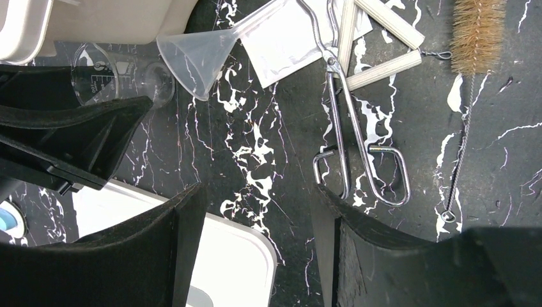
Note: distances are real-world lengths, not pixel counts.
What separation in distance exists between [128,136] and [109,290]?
7.81 inches

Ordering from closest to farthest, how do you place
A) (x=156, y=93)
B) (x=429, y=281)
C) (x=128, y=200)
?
(x=429, y=281) < (x=156, y=93) < (x=128, y=200)

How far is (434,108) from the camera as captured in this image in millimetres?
201

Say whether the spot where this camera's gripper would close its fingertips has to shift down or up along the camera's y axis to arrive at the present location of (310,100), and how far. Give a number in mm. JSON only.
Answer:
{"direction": "up", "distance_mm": 65}

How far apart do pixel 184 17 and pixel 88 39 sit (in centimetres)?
8.9

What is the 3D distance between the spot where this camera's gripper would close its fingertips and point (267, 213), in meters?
0.14

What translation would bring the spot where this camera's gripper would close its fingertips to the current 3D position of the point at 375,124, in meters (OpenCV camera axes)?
(0.090, -0.043, 0.070)

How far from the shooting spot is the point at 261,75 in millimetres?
239

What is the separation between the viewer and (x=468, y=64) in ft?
0.58

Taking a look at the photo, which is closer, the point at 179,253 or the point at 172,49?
the point at 179,253

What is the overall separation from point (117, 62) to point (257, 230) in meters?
0.20

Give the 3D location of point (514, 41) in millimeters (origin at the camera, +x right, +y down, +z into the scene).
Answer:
(156, -74, 176)

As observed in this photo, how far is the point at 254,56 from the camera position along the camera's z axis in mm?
237

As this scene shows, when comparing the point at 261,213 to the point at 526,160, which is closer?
the point at 526,160

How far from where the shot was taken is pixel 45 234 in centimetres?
45.0

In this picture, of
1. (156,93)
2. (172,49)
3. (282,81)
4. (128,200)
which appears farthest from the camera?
(128,200)

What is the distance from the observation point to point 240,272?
0.29 m

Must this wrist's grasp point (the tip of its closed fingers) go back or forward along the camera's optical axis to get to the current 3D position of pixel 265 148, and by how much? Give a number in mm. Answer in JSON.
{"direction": "forward", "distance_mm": 112}

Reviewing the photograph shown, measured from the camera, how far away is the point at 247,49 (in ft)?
0.78

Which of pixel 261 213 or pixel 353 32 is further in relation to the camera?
pixel 261 213

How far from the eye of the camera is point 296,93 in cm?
23.7

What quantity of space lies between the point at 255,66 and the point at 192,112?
0.282ft

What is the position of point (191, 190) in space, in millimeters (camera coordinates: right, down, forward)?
(-38, 16, 130)

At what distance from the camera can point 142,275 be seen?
0.07 metres

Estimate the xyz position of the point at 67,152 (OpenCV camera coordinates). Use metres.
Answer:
(-0.143, -0.003, 0.192)

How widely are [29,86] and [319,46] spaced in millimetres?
230

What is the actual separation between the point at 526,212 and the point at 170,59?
0.932 ft
